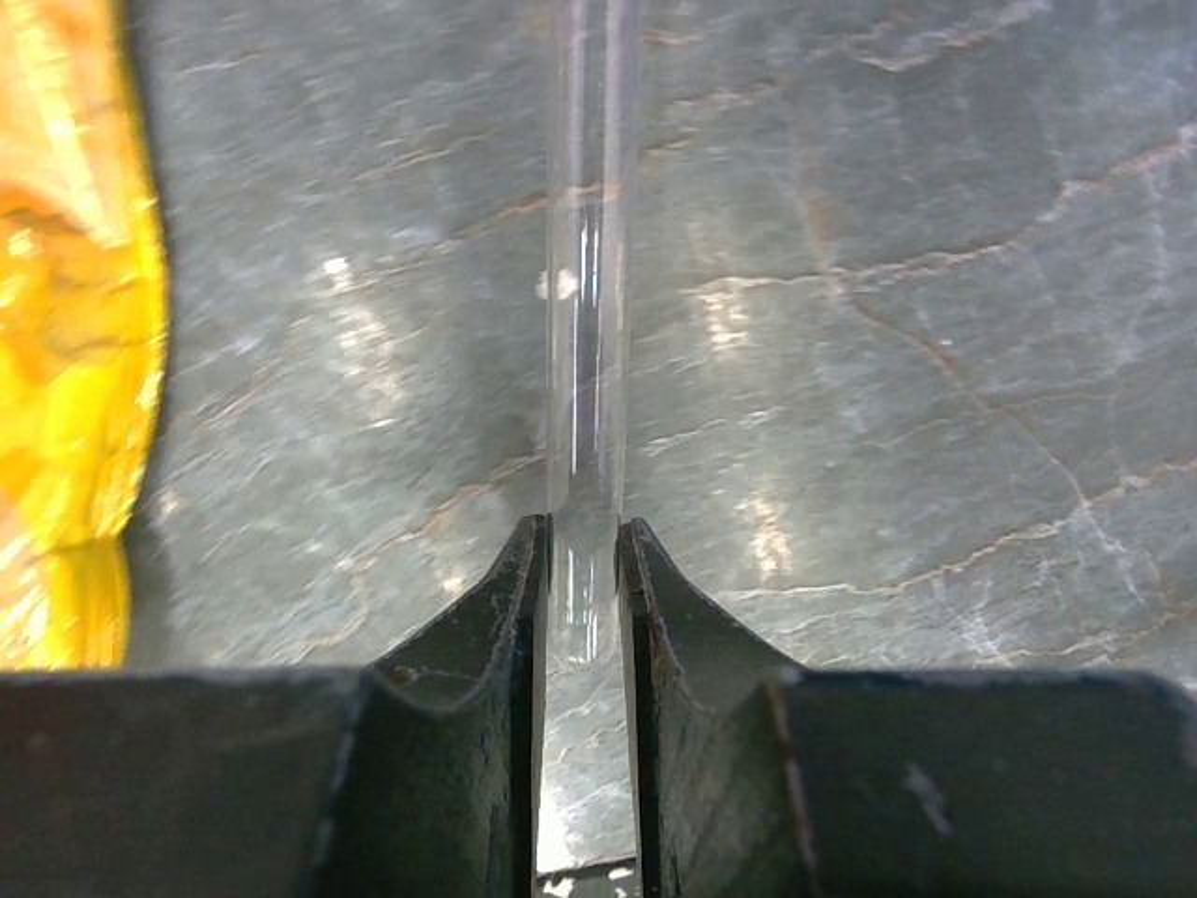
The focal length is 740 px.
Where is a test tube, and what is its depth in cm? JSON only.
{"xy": [595, 32], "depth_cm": 13.5}
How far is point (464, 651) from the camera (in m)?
0.084
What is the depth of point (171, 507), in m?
0.162
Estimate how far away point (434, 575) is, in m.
0.169
